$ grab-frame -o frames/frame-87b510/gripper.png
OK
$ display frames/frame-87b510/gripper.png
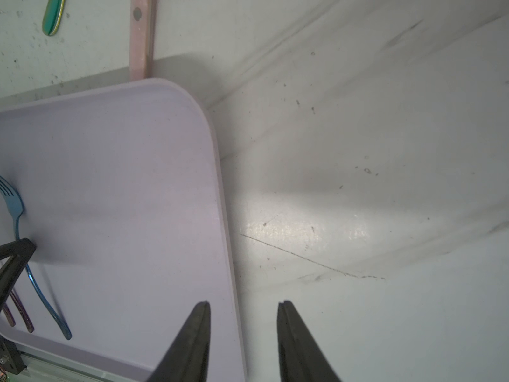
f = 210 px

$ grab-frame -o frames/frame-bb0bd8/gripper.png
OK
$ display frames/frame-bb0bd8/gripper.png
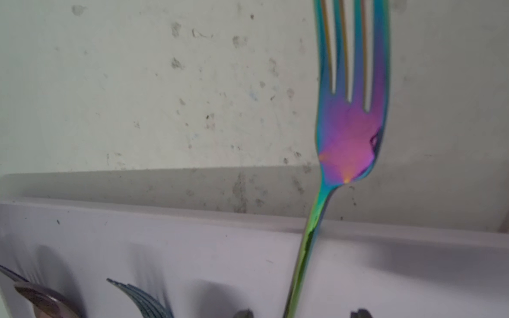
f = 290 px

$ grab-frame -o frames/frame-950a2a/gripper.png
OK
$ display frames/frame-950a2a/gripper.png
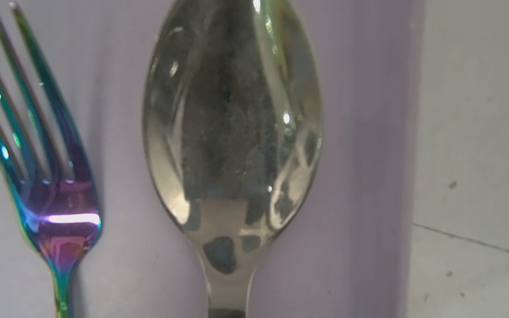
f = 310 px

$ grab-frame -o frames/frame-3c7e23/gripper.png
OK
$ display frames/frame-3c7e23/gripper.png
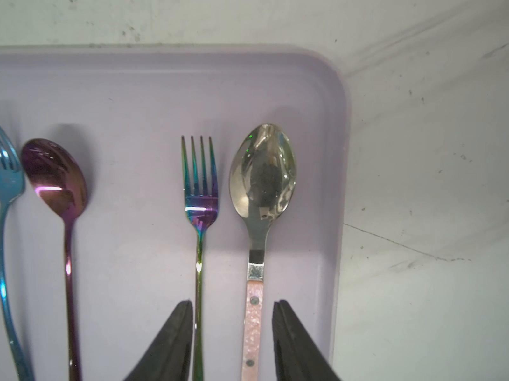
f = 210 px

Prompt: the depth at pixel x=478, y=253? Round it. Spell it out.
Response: sixteen centimetres

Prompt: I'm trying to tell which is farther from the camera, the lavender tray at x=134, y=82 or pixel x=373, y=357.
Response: pixel x=373, y=357

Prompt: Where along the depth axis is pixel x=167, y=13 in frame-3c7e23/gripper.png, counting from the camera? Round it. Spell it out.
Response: thirteen centimetres

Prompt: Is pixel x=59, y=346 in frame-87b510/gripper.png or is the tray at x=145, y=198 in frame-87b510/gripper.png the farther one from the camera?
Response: pixel x=59, y=346 in frame-87b510/gripper.png

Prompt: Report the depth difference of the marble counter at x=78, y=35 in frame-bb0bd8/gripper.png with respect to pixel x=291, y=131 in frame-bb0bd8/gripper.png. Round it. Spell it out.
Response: four centimetres

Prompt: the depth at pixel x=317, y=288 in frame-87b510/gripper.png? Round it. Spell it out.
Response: fifteen centimetres

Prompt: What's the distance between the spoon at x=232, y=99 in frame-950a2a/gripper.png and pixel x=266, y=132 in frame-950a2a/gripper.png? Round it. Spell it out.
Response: one centimetre

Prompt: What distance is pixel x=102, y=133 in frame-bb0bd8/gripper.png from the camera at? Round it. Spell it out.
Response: seventeen centimetres

